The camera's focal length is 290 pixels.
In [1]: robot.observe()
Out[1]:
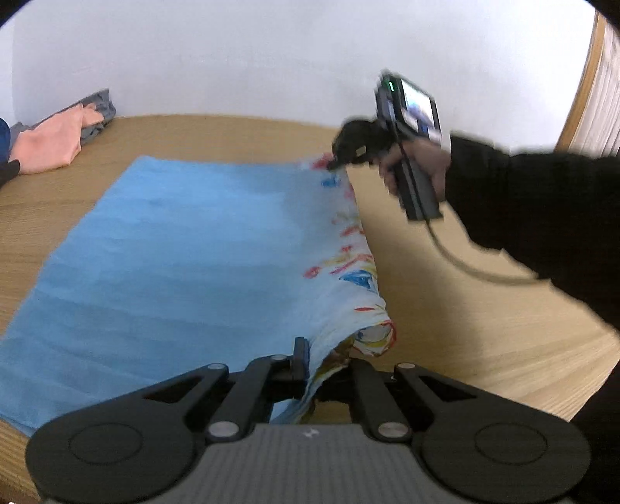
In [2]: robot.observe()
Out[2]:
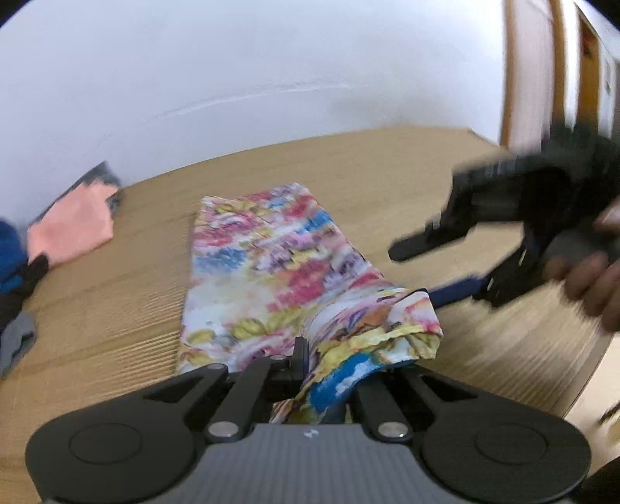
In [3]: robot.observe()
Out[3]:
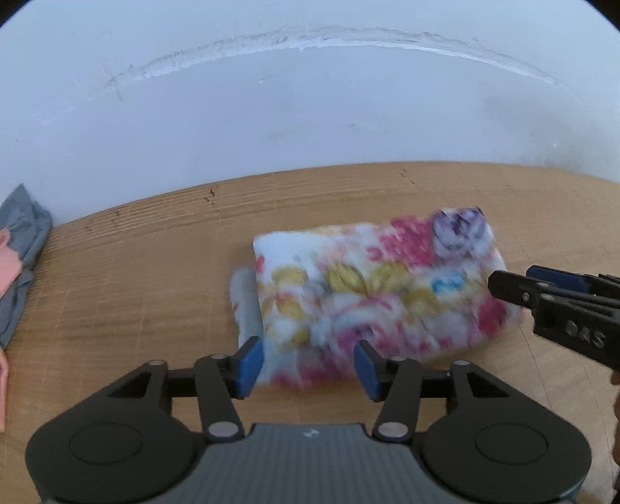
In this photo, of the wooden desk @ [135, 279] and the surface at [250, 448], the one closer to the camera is the surface at [250, 448].
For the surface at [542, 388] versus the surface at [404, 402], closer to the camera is the surface at [404, 402].
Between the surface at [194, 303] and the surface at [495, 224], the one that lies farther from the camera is the surface at [495, 224].
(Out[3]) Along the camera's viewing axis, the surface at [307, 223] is thirty-two centimetres out.
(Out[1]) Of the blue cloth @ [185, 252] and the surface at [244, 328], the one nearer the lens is the surface at [244, 328].
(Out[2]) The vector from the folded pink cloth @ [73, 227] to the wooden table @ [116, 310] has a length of twenty-six centimetres.
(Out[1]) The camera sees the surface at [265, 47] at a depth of fifty-six centimetres.
